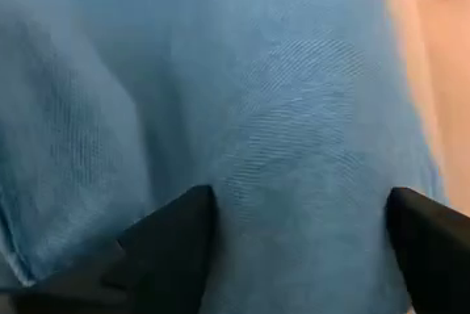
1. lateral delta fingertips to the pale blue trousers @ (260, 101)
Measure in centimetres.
Probably 1.1 cm left.
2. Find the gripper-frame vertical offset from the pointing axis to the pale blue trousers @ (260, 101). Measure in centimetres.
Move 2.5 cm up.
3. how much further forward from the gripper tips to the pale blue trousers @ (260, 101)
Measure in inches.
Looks like 0.5 in.
